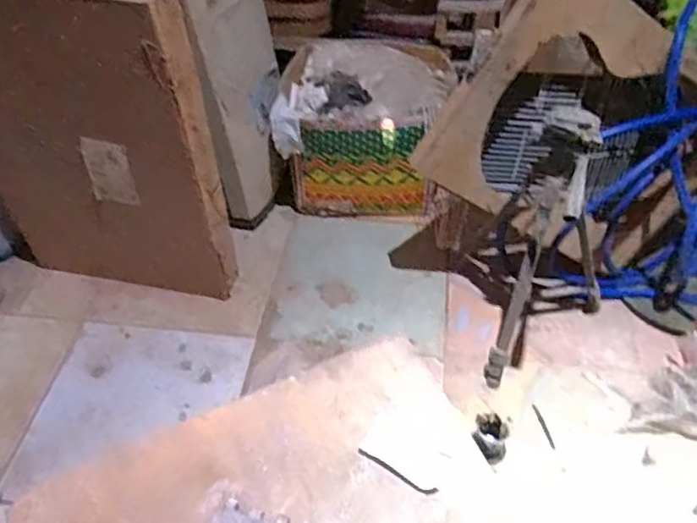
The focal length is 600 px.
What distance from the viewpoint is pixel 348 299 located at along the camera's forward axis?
137.1 cm

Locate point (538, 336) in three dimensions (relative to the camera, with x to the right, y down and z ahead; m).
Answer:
(0.401, 0.158, 1.267)

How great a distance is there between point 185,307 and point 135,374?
190mm

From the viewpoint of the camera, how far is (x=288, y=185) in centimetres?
147.2

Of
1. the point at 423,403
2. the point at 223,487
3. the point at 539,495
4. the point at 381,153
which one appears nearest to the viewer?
the point at 223,487

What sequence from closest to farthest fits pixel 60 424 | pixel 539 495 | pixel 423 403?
pixel 423 403 < pixel 539 495 < pixel 60 424

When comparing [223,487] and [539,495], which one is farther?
[539,495]

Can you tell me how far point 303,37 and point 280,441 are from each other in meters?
1.18

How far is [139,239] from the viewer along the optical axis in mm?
1347

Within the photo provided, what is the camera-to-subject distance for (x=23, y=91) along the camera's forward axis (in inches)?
50.44

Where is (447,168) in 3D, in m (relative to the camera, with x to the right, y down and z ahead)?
(0.182, -0.171, 1.106)

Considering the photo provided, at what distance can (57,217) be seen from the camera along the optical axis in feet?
4.61

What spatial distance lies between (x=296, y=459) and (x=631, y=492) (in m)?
0.69

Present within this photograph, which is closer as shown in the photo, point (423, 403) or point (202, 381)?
point (423, 403)

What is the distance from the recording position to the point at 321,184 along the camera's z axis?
56.78 inches

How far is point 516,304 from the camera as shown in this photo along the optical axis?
1.14 metres

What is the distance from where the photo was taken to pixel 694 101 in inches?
44.48

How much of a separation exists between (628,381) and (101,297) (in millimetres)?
1138

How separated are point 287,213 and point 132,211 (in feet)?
1.23

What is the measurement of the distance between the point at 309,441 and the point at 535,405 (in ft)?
2.02

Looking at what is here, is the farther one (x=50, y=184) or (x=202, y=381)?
(x=50, y=184)

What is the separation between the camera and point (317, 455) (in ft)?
2.28

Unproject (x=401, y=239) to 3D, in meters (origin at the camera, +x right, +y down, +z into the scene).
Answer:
(0.129, -0.053, 1.462)
